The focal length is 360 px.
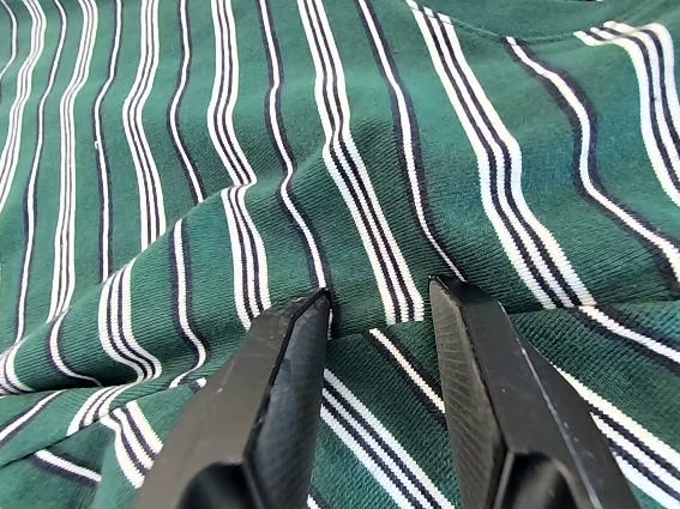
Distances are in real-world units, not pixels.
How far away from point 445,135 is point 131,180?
12.1cm

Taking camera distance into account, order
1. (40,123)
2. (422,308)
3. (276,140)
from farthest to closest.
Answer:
1. (40,123)
2. (276,140)
3. (422,308)

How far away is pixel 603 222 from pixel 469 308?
0.134 feet

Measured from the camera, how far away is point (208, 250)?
0.365ft

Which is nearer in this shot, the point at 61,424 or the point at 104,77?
the point at 61,424

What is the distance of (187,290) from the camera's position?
0.361 feet

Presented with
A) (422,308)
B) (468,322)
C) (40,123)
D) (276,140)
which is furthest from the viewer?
(40,123)

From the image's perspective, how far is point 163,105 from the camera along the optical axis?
6.21 inches

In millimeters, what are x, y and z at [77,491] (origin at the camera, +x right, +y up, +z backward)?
(-67, -60, -91)

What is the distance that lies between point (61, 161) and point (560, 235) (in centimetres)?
19.3

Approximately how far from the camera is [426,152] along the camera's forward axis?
99 mm

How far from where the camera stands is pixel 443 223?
0.308 ft

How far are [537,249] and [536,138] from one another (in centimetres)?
3.0

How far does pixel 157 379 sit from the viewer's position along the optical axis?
106 millimetres

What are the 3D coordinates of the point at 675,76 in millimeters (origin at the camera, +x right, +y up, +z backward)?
(83, 44, -87)

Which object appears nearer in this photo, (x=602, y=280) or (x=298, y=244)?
(x=602, y=280)

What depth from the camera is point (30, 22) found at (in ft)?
0.736

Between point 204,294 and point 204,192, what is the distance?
46mm

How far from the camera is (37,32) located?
0.721ft

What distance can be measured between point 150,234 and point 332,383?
89 mm

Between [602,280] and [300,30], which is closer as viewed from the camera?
[602,280]

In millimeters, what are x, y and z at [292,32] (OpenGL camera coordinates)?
(-18, 82, -142)

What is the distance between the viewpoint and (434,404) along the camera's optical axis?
0.087 meters
